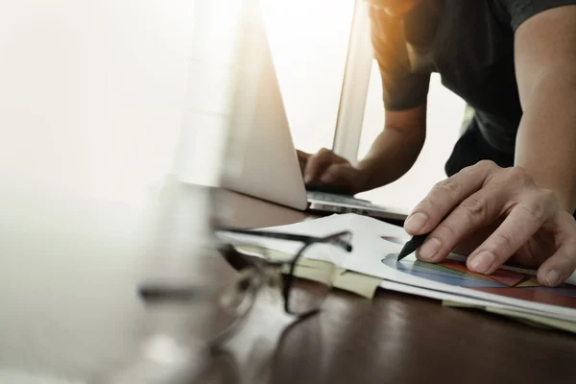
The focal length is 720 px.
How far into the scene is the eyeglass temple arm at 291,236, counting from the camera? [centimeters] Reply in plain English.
The eyeglass temple arm at 291,236 appears at a camera distance of 55.2 centimeters.
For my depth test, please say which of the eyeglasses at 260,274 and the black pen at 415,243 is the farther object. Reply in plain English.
When the eyeglasses at 260,274 and the black pen at 415,243 are compared by camera distance, the farther is the black pen.
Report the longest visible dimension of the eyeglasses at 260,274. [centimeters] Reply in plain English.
The actual length of the eyeglasses at 260,274 is close to 13.2 centimeters.
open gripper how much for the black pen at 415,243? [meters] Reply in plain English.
The span of the black pen at 415,243 from edge to edge is 0.010 meters.
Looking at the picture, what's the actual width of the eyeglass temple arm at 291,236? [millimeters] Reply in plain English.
The real width of the eyeglass temple arm at 291,236 is roughly 5 millimeters.
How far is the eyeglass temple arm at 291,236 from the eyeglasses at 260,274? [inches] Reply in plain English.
In the real scene, the eyeglass temple arm at 291,236 and the eyeglasses at 260,274 are separated by 4.8 inches, point to point.
